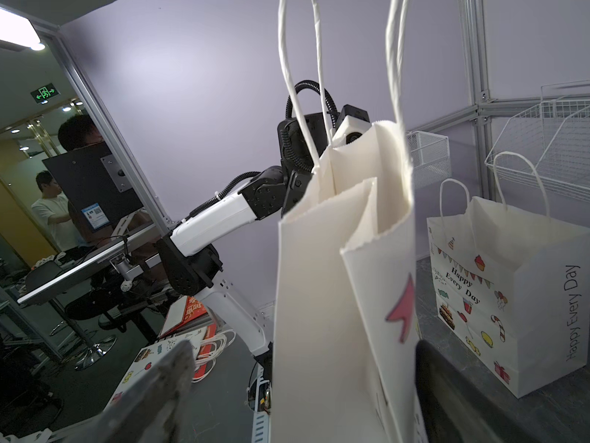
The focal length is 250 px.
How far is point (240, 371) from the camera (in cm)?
71.0
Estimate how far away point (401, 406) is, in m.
0.072
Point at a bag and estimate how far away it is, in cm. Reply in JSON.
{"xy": [523, 342], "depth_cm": 40.0}
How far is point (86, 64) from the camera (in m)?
0.632
